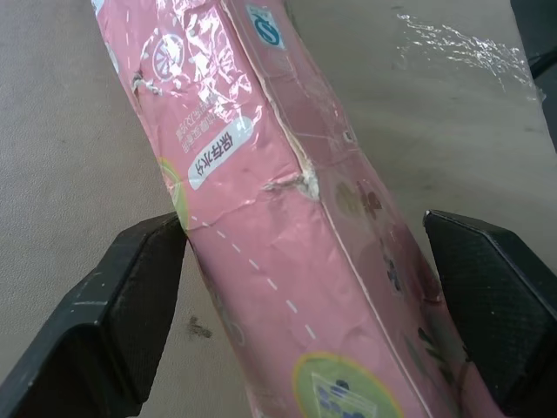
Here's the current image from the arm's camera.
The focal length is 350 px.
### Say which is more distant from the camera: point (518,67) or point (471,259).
point (518,67)

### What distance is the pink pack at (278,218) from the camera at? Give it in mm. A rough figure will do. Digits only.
67

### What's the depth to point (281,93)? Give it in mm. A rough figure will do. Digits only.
73

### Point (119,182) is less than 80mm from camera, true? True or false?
False

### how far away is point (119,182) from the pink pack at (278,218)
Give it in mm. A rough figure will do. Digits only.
82

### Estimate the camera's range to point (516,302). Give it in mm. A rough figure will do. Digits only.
63

